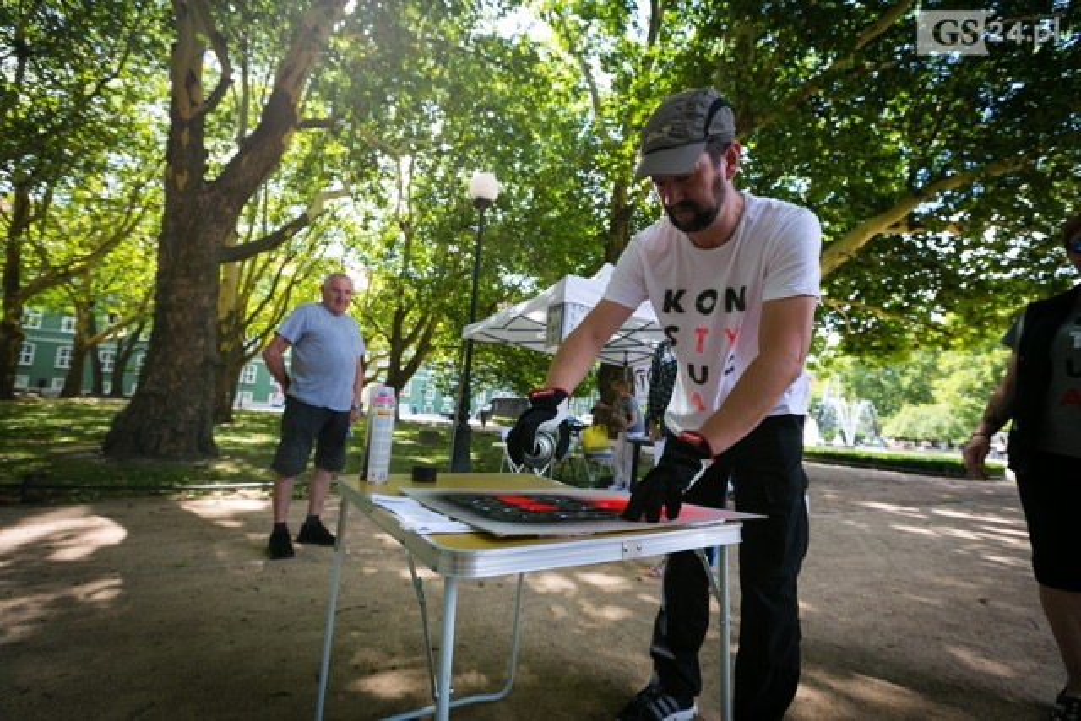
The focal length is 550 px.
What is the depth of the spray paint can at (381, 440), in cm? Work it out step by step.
Edge pixels: (384, 384), (373, 484)
Real size: about 36.2 cm
Size in the image = sqrt((384 - 373)^2 + (484 - 384)^2) = 101 px
Distance from the camera = focal length * real size / size in the image = 550 * 36.2 / 101 = 197.1 cm
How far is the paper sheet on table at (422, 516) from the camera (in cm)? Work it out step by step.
Edge pixels: (371, 496), (473, 531)
Real size: about 26.4 cm
Size in the image = sqrt((473 - 371)^2 + (531 - 496)^2) = 108 px
Distance from the camera = focal length * real size / size in the image = 550 * 26.4 / 108 = 134.4 cm
